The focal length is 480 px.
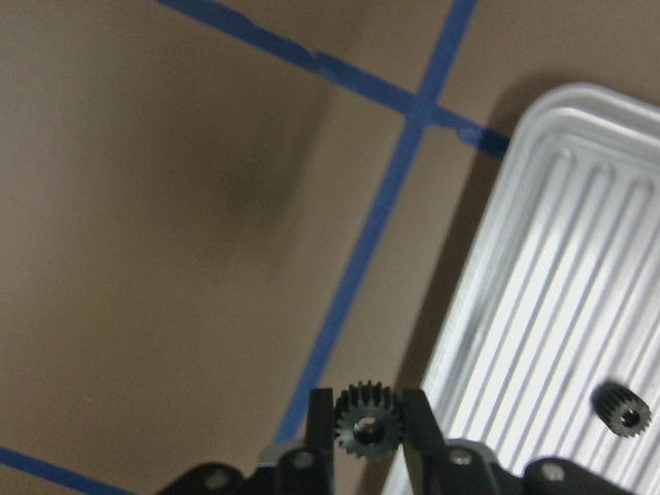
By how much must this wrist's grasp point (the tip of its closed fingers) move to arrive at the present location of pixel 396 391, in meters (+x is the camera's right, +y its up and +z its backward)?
(0.021, -0.016, -0.084)

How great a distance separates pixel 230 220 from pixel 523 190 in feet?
0.450

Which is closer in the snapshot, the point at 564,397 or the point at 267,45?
the point at 267,45

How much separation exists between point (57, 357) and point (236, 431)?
3.82 inches

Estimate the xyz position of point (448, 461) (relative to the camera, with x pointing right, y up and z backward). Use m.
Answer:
(0.026, -0.048, -0.108)

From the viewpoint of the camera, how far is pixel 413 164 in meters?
0.221

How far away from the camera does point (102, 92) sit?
0.212 meters

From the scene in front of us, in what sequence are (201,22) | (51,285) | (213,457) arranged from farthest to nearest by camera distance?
(213,457) > (51,285) > (201,22)

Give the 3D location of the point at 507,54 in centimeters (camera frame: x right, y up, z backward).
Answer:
(7.7, 8.5, -21.1)

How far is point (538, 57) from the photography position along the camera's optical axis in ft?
0.694

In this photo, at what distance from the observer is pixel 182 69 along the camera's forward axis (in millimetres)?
210

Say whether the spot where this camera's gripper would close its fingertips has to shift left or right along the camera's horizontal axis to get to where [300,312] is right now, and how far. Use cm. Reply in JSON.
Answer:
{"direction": "left", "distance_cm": 2.7}

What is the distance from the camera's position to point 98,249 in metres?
0.227

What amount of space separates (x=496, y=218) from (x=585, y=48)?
3.27 inches

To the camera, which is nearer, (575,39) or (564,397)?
(575,39)

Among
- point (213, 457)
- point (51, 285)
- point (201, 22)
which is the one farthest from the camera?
point (213, 457)

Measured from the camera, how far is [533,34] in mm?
210

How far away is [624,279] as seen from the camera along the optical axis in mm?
234

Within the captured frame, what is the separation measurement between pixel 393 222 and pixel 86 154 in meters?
0.144

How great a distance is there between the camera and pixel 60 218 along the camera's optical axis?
0.223 meters

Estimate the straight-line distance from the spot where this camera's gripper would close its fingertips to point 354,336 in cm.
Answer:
7.9

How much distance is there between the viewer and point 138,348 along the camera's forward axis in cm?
23.8

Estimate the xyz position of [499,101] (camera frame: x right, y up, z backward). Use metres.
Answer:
(0.075, 0.066, -0.215)

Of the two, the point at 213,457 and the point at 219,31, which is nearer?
the point at 219,31

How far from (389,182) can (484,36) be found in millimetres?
75

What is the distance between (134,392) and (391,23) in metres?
0.215

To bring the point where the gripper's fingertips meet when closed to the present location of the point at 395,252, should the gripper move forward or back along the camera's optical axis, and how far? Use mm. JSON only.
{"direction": "forward", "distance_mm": 69}
